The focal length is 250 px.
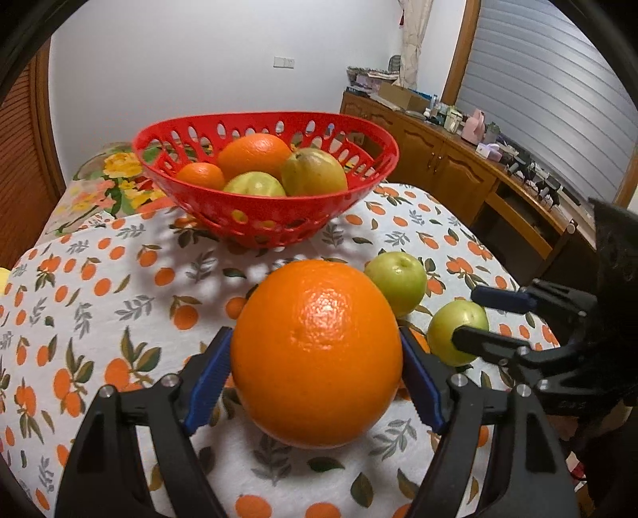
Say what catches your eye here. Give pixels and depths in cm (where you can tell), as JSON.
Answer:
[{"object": "green apple", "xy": [447, 331], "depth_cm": 15.3}, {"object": "wooden sideboard", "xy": [459, 159], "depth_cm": 109.1}, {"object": "red perforated basket", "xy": [255, 223]}]

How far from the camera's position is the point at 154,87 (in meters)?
1.142

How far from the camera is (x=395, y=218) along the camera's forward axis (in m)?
0.307

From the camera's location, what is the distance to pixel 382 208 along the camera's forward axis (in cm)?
31.7

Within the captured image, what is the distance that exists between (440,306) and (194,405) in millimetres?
219

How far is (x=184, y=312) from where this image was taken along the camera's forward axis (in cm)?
16.7

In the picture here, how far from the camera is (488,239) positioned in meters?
1.347

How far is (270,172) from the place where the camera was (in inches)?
9.48

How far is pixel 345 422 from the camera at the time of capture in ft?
0.234

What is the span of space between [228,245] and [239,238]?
3.9 cm

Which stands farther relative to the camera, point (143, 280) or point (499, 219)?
point (499, 219)

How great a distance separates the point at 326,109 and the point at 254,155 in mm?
2142

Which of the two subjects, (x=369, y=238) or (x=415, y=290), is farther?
(x=369, y=238)

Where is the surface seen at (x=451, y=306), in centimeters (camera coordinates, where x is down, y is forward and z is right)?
(3.1, 16.0, 10.0)

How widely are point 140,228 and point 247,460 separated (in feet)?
0.818

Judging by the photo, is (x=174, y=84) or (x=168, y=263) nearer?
(x=168, y=263)

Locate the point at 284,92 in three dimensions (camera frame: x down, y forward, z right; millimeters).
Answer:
(-1435, 1657, -269)

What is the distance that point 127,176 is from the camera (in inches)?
29.34
